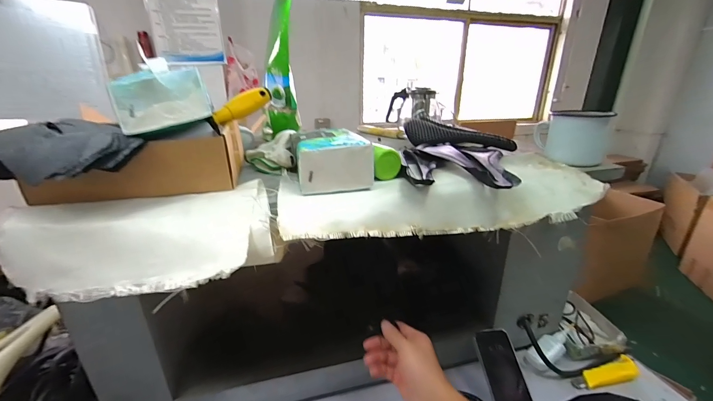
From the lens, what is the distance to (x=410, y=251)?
72.0 cm

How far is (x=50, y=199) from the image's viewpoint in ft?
1.249

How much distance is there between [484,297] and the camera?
0.657 m

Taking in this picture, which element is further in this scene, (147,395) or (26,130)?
(147,395)

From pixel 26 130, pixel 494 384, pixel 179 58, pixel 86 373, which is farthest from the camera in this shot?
pixel 179 58

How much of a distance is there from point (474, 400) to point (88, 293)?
0.637 m

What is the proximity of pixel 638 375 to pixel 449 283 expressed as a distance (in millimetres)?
408

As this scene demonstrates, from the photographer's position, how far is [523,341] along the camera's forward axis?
67.1 centimetres

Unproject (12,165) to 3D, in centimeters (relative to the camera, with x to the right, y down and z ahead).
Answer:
(-36.5, -3.7, 32.6)

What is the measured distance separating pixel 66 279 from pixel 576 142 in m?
0.794

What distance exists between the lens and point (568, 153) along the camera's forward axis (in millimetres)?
594

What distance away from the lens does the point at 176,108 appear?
1.246ft

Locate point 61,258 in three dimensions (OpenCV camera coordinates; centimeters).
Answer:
(-32.4, 6.3, 33.7)

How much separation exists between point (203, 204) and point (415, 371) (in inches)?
14.22

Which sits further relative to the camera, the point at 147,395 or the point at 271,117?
the point at 271,117

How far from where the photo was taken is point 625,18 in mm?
680

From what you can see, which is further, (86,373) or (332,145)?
(86,373)

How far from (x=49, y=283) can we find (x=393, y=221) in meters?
0.399

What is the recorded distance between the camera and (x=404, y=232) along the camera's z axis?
0.416m

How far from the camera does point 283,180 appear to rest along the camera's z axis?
0.440 m

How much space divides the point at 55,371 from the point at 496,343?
764 millimetres

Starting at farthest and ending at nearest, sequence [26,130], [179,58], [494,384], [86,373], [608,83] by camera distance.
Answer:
[179,58] → [608,83] → [494,384] → [86,373] → [26,130]

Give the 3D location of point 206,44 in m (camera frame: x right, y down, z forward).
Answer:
(-1.063, -1.105, 2.177)
